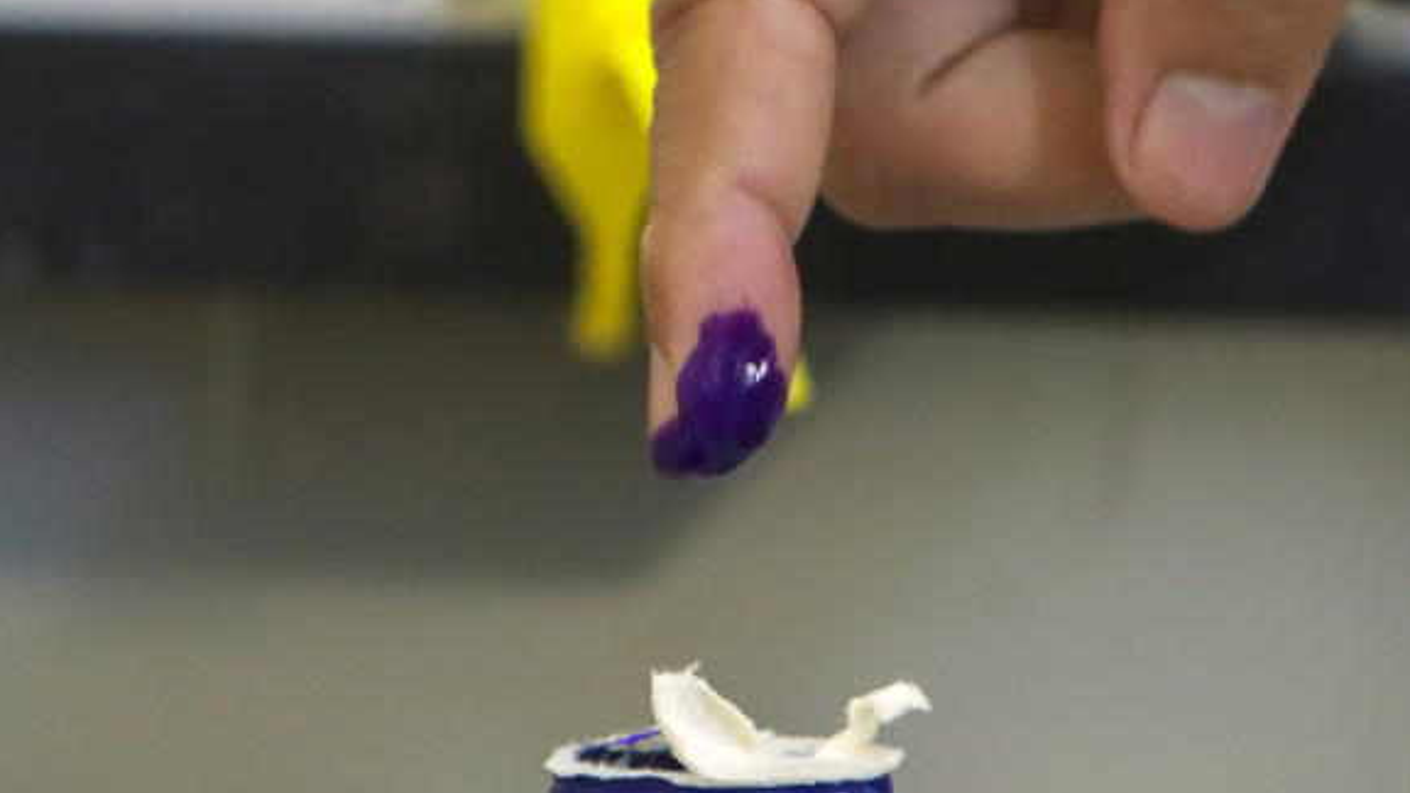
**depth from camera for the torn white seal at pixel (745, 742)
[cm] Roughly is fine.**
37 centimeters from the camera.

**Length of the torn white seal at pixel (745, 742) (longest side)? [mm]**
My estimate is 36 millimeters.

